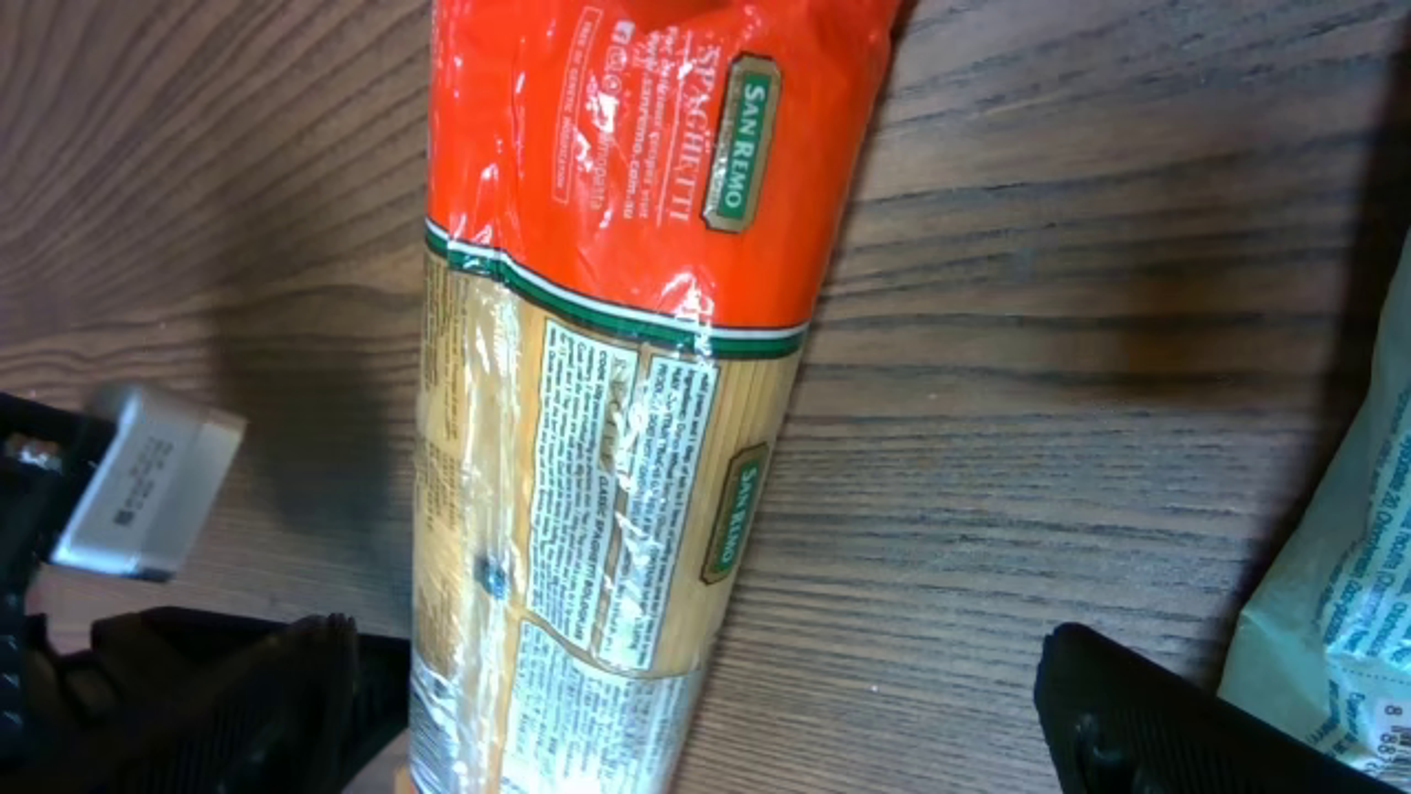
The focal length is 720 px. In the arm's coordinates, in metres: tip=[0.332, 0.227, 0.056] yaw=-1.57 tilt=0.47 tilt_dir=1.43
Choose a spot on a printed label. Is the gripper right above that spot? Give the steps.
Printed label: at (596, 720)
Going straight down, the gripper lands at: (837, 466)
Gap right in the picture ~ -0.041 m
Gap up in the picture ~ -0.060 m
Picture right, in the arm's axes = (cos(yaw), sin(yaw)) = (cos(-1.57), sin(-1.57)) = (0.001, -1.000)
Picture up, in the arm's axes = (-sin(yaw), cos(yaw)) = (1.000, 0.001)
Move = gap right * picture right + gap up * picture up = -0.041 * (0.001, -1.000) + (-0.060) * (1.000, 0.001) = (-0.060, 0.041) m
Goal = tip + move = (0.332, 0.227) + (-0.060, 0.041) = (0.272, 0.268) m
Distance to move = sqrt((-0.060)**2 + 0.041**2) = 0.073 m
Lined up (within 0.02 m)? 0.073 >= 0.02, so no
